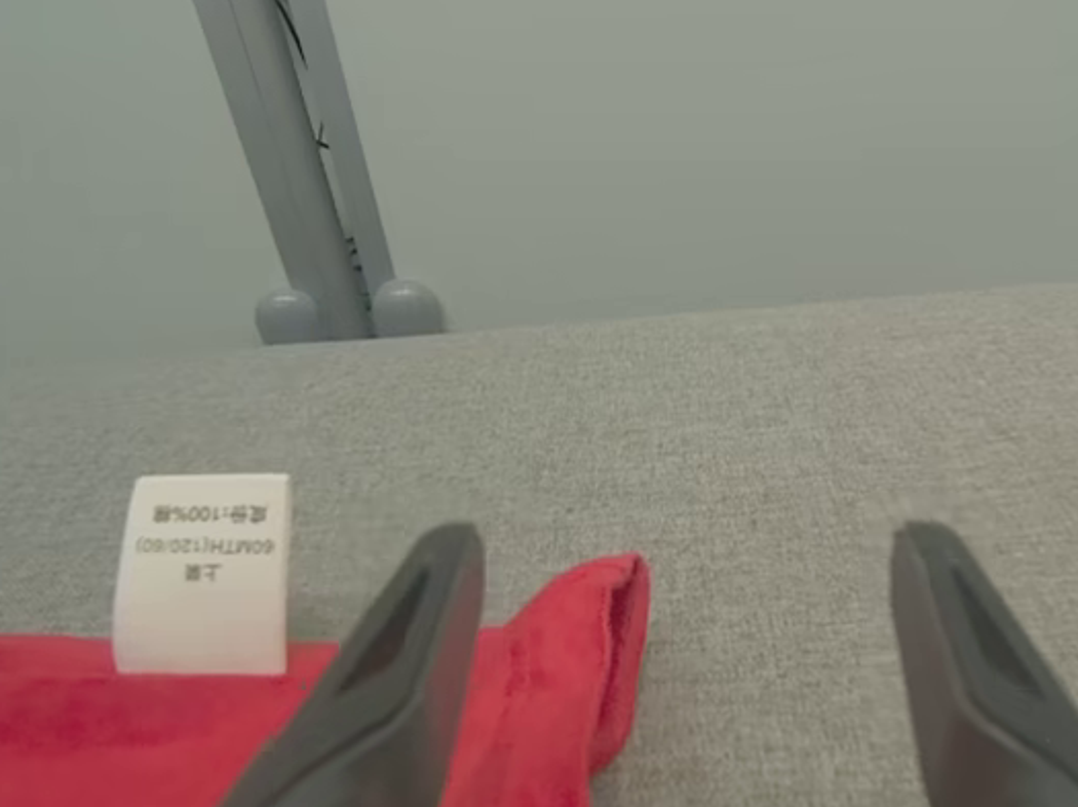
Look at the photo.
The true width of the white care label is 25 mm.
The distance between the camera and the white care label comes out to 153 mm.
